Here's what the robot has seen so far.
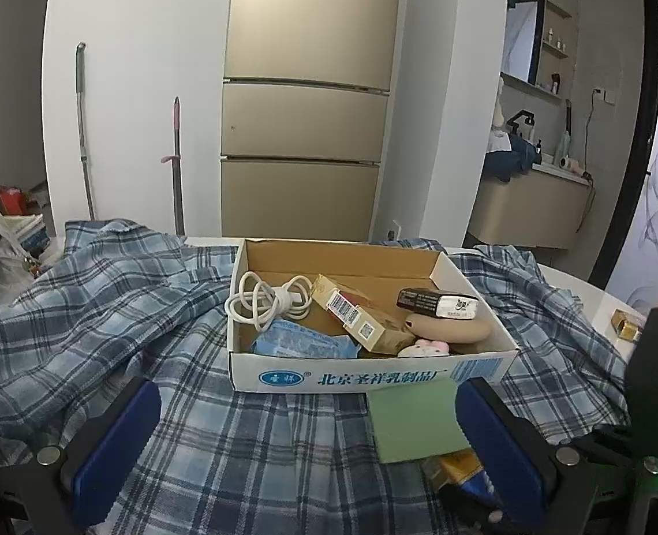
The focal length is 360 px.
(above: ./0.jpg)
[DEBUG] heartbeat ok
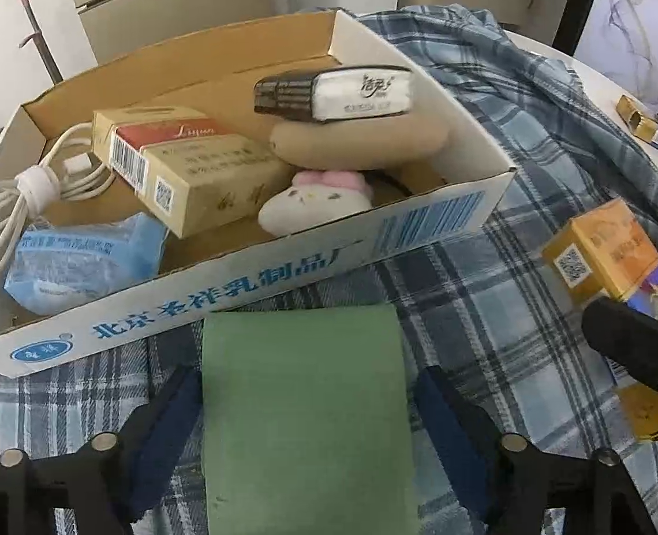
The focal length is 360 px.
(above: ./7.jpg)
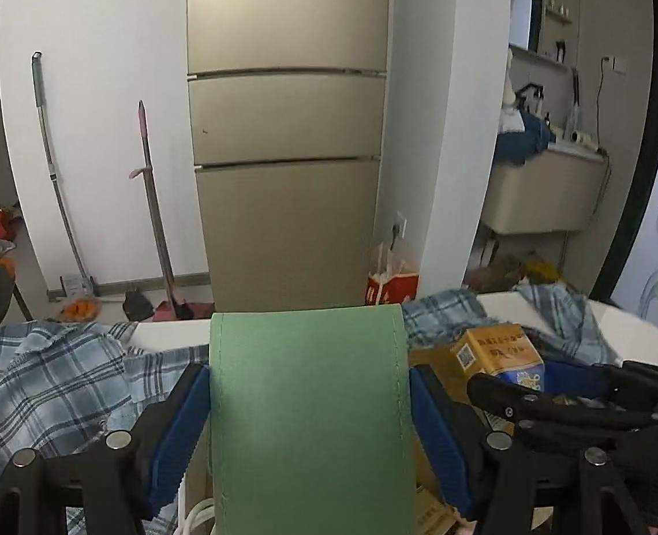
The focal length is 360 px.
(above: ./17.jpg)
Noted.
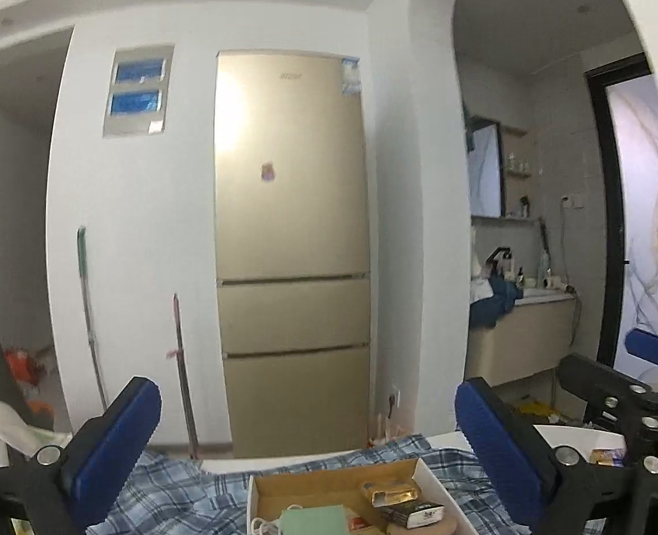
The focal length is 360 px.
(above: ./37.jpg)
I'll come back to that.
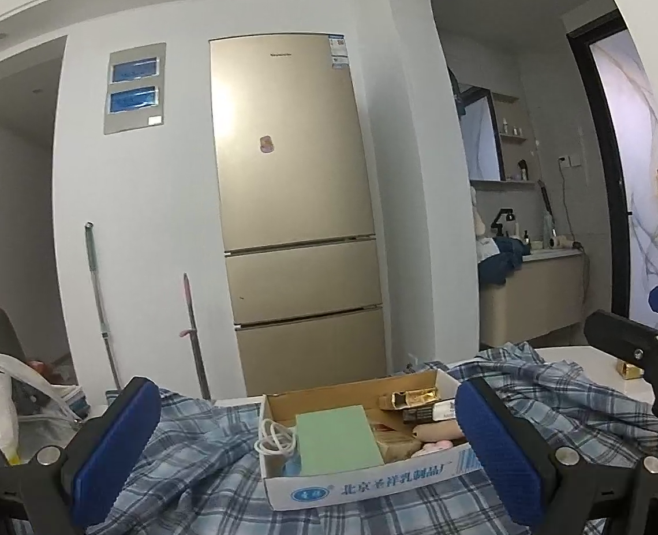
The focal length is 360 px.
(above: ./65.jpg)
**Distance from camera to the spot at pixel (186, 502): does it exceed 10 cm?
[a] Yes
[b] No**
[a]

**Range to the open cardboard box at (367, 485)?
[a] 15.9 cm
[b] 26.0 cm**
[b]

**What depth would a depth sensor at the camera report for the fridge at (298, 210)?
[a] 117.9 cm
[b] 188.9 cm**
[a]

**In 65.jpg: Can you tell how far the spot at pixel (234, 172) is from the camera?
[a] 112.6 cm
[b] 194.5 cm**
[a]

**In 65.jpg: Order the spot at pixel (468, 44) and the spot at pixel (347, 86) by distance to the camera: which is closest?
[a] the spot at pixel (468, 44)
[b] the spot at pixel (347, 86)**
[b]

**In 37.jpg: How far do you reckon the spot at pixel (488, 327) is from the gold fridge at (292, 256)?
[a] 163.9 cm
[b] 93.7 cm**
[b]

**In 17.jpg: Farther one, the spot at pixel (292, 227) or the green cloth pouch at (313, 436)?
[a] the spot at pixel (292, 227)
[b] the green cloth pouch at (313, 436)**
[a]

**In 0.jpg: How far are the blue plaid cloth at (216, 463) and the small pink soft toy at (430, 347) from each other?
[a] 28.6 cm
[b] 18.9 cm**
[b]

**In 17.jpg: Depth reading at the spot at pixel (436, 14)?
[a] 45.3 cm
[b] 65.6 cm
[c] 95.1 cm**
[c]

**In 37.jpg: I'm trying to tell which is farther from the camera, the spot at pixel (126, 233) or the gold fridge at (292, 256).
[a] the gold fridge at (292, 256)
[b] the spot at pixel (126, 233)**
[b]

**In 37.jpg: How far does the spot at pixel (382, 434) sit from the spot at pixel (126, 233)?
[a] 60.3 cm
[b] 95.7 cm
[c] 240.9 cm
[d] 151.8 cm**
[d]

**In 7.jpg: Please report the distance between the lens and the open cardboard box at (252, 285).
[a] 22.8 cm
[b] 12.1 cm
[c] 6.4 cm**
[b]

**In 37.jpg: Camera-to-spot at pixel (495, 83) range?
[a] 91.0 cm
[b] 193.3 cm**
[b]

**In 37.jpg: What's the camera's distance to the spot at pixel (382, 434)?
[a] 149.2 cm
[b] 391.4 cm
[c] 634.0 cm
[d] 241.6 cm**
[a]

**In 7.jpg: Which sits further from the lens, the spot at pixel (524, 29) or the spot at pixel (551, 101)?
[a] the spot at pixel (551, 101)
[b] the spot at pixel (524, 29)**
[b]

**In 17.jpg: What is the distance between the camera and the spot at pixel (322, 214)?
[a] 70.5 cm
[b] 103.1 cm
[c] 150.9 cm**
[b]

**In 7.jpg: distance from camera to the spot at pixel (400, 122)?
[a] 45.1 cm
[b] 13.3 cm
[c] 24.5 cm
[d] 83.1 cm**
[b]

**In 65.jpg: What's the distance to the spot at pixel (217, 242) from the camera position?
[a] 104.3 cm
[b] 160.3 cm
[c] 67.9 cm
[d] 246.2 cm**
[b]

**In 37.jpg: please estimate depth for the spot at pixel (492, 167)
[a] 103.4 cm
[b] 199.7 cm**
[b]

